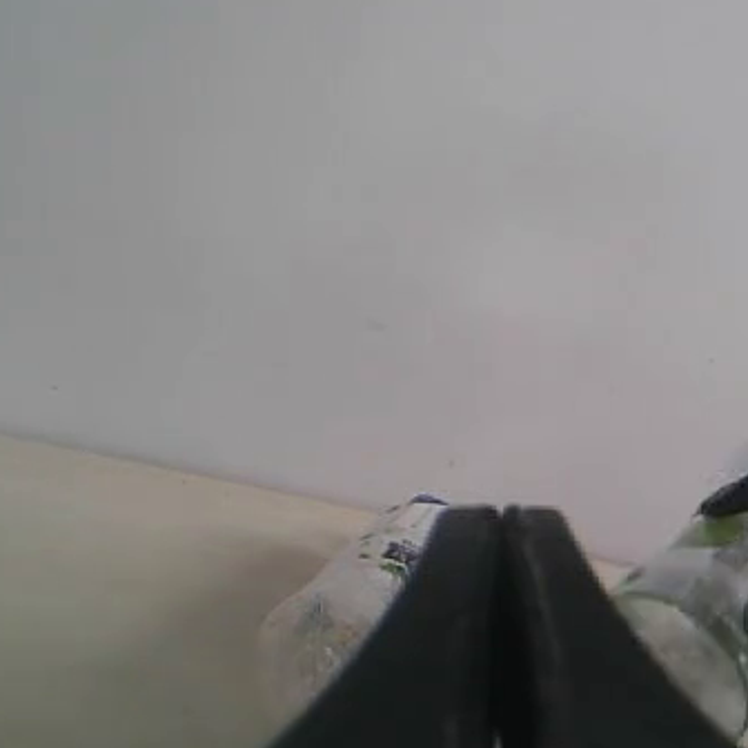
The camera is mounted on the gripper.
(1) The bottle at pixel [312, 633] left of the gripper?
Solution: Yep
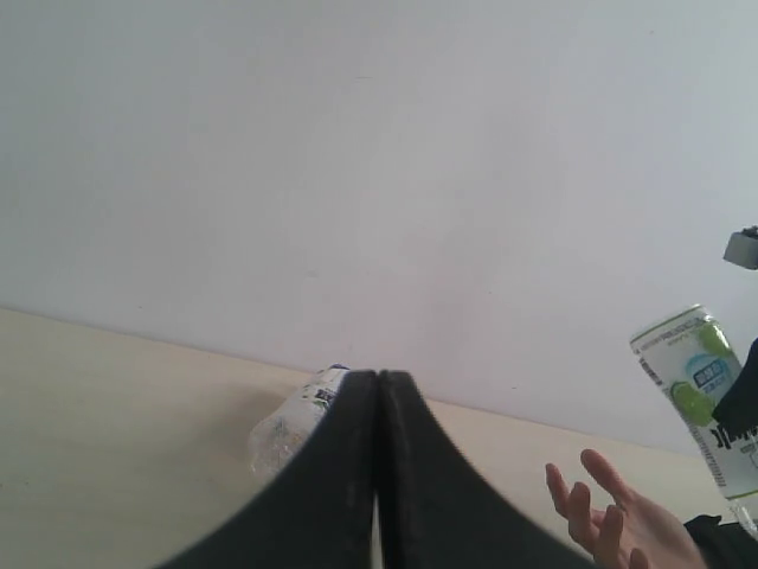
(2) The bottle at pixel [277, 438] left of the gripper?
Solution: Yep
